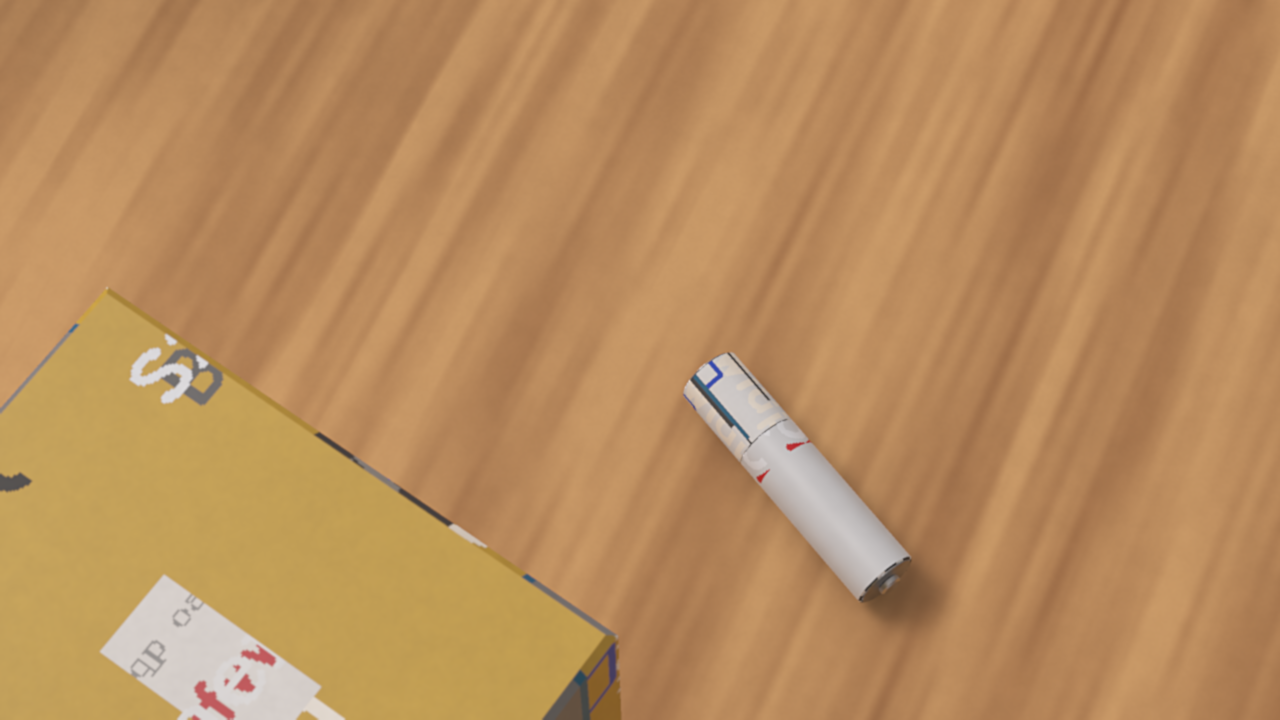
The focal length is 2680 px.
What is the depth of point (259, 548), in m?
0.243
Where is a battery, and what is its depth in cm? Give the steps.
Position in the image: (797, 477)
Endpoints: (702, 366), (893, 588)
Apparent size = sqrt((893 - 702)^2 + (588 - 366)^2) = 293 px
True size ≈ 4.6 cm
Distance from the camera = focal length * true size / apparent size = 2680 * 4.6 / 293 = 42.1 cm
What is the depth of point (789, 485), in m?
0.411
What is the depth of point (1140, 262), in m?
0.437
